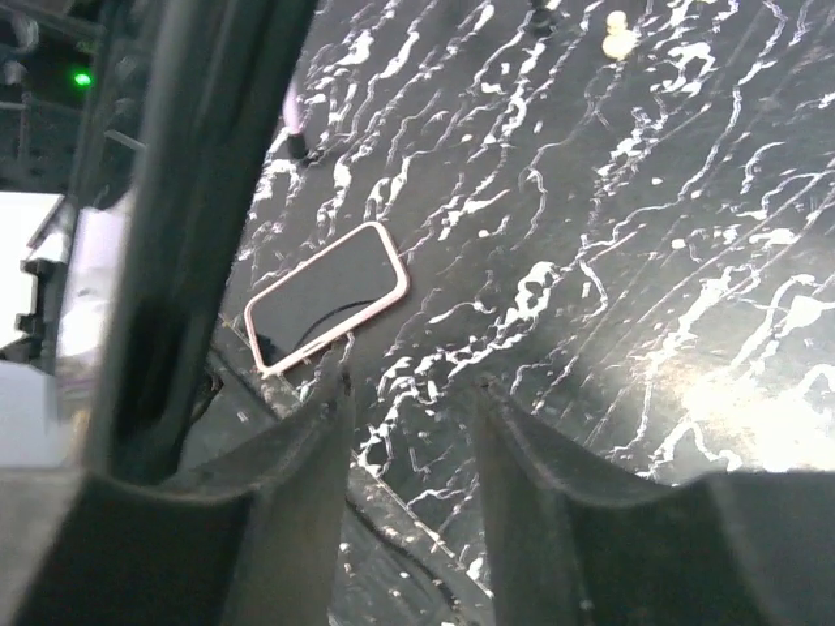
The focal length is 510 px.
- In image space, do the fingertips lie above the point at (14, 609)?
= yes
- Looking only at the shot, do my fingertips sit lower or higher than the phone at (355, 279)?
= lower
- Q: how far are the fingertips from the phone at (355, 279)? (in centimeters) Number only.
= 29.1
